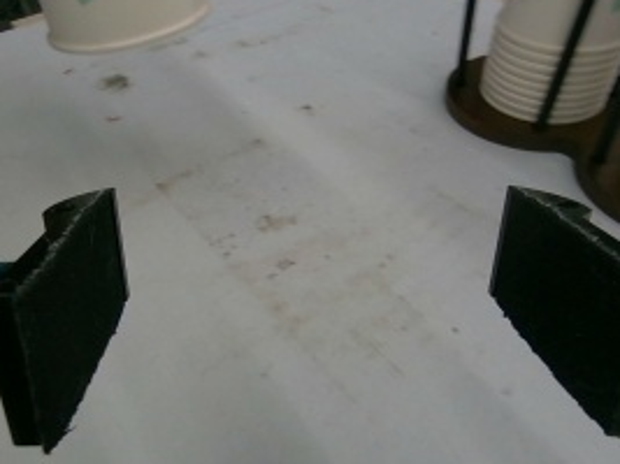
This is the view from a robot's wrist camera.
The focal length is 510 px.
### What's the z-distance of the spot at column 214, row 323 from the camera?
Approximately 22.2 cm.

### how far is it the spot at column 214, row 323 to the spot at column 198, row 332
Approximately 0.8 cm.

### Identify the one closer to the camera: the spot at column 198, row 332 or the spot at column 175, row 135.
The spot at column 198, row 332.

